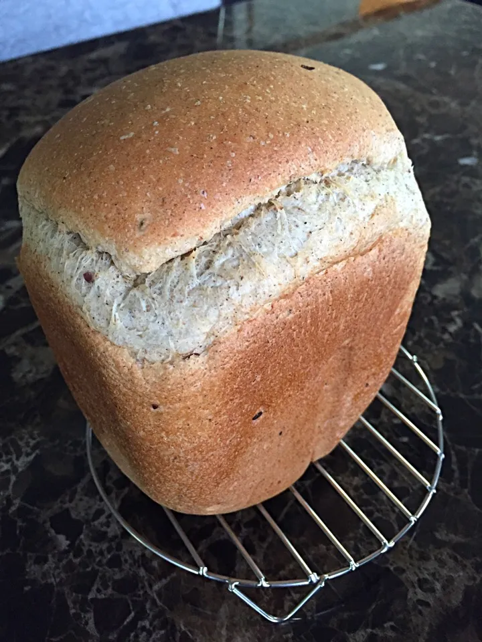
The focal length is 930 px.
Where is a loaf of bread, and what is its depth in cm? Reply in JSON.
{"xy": [221, 268], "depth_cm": 33.4}
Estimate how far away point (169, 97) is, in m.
0.354
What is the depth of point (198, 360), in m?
0.334
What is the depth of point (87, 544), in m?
0.408
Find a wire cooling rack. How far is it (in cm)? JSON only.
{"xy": [325, 515], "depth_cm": 41.8}
